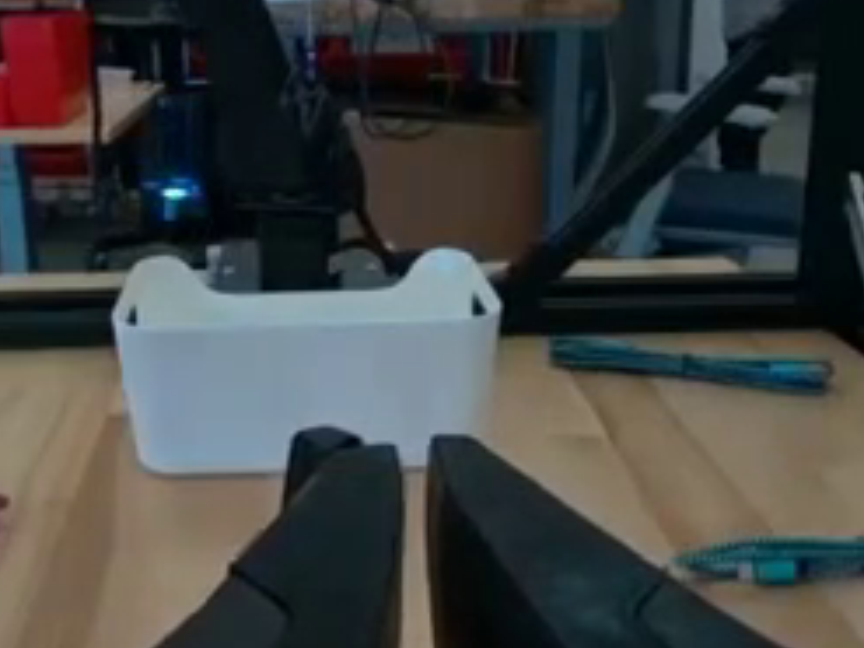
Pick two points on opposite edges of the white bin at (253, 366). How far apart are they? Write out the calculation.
Actual size ≈ 18.0 cm
Edge pixels: (125, 367), (492, 358)
Size in pixels = √((492 - 125)² + (367 - 358)²) = 367 px
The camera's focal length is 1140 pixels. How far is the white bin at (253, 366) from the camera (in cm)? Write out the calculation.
Depth = focal length × actual size / size in pixels = 1140 × 18.0 / 367 = 55.9 cm
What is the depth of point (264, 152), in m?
0.697
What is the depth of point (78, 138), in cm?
212.0
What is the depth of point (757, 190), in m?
2.657
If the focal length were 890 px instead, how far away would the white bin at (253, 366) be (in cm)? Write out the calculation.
Depth = focal length × actual size / size in pixels = 890 × 18.0 / 367 = 43.7 cm
